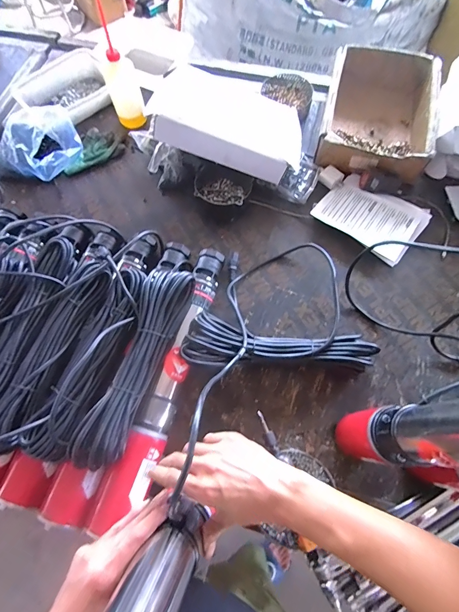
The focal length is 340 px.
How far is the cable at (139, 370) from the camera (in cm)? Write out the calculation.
Edges: (177, 271), (86, 467)
Real size ≈ 36.8 cm
Size in the image = √((177 - 86)² + (467 - 271)²) = 216 px
Depth = focal length · real size / size in the image = 340 · 36.8 / 216 = 57.9 cm
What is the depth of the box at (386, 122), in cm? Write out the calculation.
Edges: (380, 48), (359, 173)
Real size ≈ 31.4 cm
Size in the image = √((380 - 359)² + (173 - 48)²) = 127 px
Depth = focal length · real size / size in the image = 340 · 31.4 / 127 = 84.1 cm
